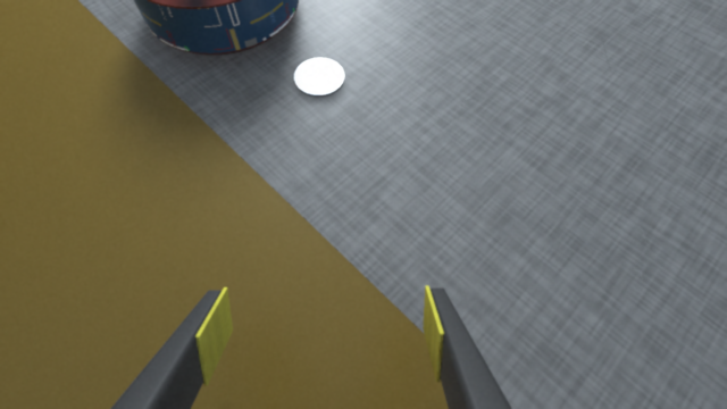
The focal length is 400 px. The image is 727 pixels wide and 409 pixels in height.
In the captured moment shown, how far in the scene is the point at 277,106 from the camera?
0.20 meters

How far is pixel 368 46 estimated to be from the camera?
21.6 centimetres

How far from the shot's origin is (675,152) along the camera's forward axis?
18.5 cm

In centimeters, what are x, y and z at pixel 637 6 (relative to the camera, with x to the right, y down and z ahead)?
(15.9, -11.5, 23.4)

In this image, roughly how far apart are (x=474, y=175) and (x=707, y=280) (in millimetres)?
97

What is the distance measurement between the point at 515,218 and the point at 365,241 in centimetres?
6.4

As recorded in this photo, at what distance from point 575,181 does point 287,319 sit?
13.5 centimetres

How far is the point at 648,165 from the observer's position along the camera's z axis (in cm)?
18.2

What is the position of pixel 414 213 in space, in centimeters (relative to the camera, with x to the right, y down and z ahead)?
(2.1, 0.4, 16.9)

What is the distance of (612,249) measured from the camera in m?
0.16

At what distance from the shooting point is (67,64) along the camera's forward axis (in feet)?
0.68

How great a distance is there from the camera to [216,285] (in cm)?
15.4

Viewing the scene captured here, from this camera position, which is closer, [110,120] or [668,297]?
[668,297]

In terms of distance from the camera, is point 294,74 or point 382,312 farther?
point 294,74

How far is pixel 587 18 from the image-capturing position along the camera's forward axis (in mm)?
228

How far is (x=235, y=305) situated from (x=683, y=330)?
0.543 feet

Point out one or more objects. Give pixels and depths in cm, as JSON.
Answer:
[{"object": "coin", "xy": [319, 77], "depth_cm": 20.2}]
